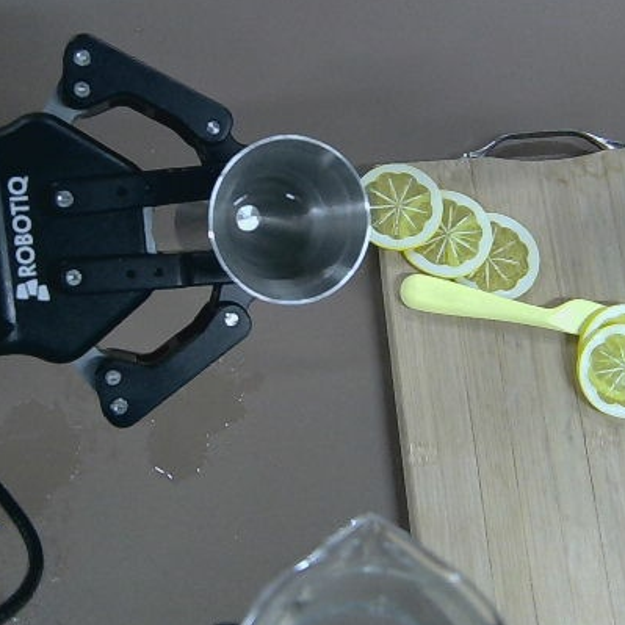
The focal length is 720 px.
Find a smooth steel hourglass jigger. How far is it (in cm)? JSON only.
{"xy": [292, 220], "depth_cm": 24.9}
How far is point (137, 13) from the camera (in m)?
0.512
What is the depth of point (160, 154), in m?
0.488
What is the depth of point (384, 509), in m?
0.440
